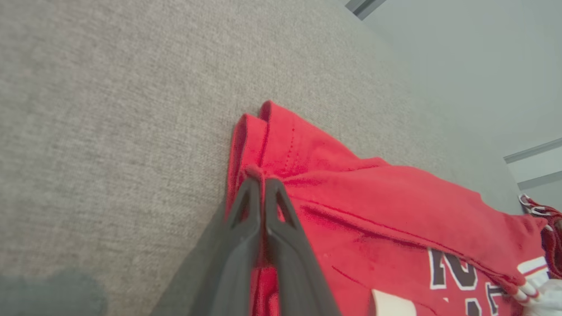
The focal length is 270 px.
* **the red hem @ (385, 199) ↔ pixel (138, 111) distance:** 0.12 m.
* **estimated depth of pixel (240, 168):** 0.11 m.
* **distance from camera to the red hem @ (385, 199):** 0.14 m.
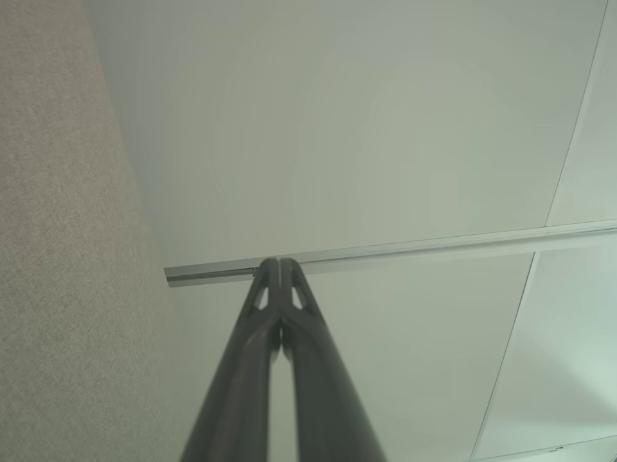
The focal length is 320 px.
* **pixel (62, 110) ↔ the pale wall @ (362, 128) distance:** 0.57 m.
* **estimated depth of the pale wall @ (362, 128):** 0.69 m.
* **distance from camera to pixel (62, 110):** 0.23 m.
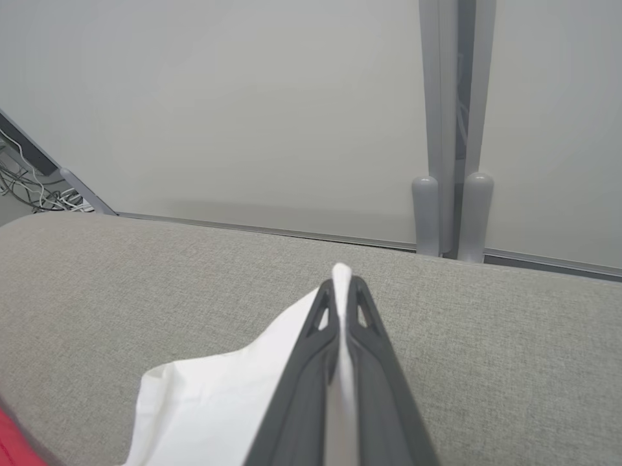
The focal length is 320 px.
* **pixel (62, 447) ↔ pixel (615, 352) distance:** 0.34 m.
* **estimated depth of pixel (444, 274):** 0.22 m.
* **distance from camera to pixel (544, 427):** 0.14 m.
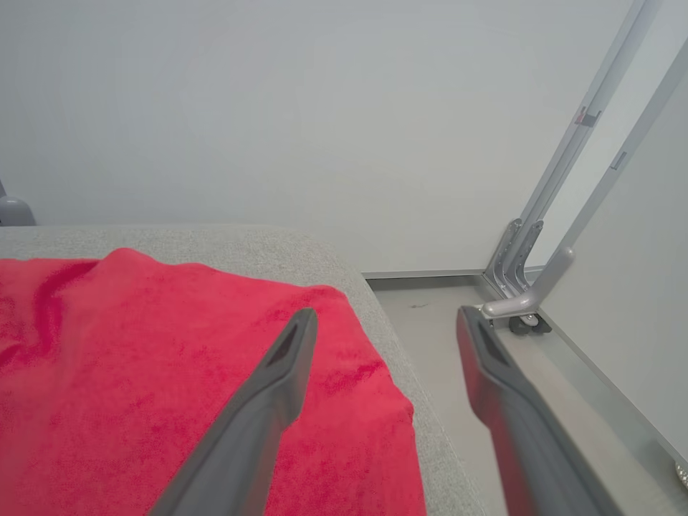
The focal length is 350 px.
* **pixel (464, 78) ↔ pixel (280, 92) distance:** 0.30 m.
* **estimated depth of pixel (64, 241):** 0.31 m.
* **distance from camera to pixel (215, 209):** 0.63 m.
